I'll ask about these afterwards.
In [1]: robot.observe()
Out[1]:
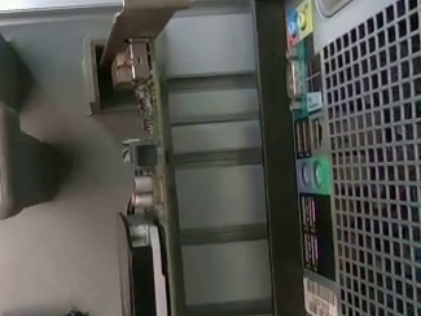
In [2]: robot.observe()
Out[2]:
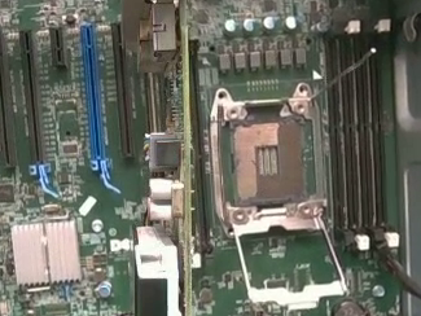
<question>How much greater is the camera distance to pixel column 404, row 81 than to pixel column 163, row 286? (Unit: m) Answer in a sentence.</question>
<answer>Along the optical axis, pixel column 404, row 81 is offset behind pixel column 163, row 286 by 0.250 meters.</answer>
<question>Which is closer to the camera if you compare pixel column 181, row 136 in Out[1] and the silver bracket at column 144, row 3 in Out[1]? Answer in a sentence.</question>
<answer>For pixel column 181, row 136 in Out[1] versus the silver bracket at column 144, row 3 in Out[1], closer to the camera is the silver bracket at column 144, row 3 in Out[1].</answer>
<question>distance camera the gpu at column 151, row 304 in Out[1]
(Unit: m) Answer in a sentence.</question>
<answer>Judging by eye, the gpu at column 151, row 304 in Out[1] is 0.181 meters from the camera.</answer>
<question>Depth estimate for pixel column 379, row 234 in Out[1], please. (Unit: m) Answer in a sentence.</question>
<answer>The depth of pixel column 379, row 234 in Out[1] is 0.184 meters.</answer>
